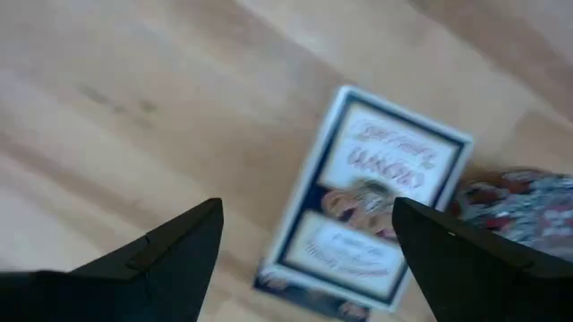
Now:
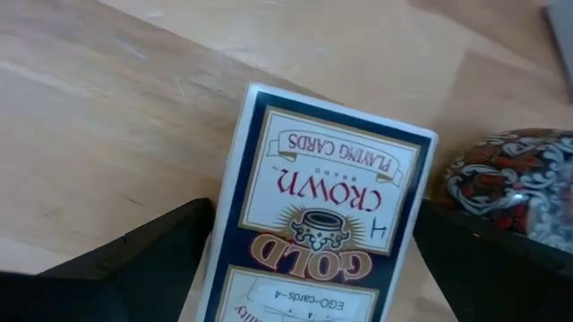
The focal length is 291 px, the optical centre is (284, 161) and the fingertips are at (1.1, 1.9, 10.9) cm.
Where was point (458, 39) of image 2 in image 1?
[523, 100]
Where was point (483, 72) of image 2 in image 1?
[538, 129]
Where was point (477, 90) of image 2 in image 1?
[530, 141]
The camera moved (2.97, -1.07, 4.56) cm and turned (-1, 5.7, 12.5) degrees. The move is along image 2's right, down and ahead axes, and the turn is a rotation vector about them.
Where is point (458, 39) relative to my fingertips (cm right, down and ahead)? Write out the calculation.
Same point in image 1: (523, 100)
Lens distortion: small
With the camera's turn undone = (523, 100) rotated by (1, -5.7, -12.5) degrees = (462, 55)
Disparity in y = 55 - 39 = 16 px
Pixels from centre = 55 - 161 = -106 px
Depth = (focal length · move down - pixels from centre · move ahead) / disparity = (291 · (-1.07) - (-106) · 4.56) / 16 = (-311.37 - (-483.36)) / 16 = 171.99 / 16 = 10.7 cm
Right of the camera = (x - centre x) · depth / focal length = (458 - 284) · 10.7 / 291 = 6.4 cm
Down from the camera = (y - centre y) · depth / focal length = (39 - 161) · 10.7 / 291 = -4.5 cm
Offset = (right, down, depth) - fingertips = (6.4, -4.5, 10.7) - (1.1, 1.9, 10.9) = (5.3, -6.4, -0.2) cm
Between the fingers? no
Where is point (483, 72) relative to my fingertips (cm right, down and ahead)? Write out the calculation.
Same point in image 1: (538, 129)
Lens distortion: small
With the camera's turn undone = (538, 129) rotated by (1, -5.7, -12.5) degrees = (480, 79)
Disparity in y = 79 - 72 = 7 px, too small to triangulate
Depth by eye ≈ 11.5 cm
Right of the camera = (x - centre x) · depth / focal length = (483 - 284) · 11.5 / 291 = 7.9 cm
Down from the camera = (y - centre y) · depth / focal length = (72 - 161) · 11.5 / 291 = -3.5 cm
Offset = (right, down, depth) - fingertips = (7.9, -3.5, 11.5) - (1.1, 1.9, 10.9) = (6.8, -5.4, 0.6) cm
Between the fingers? no
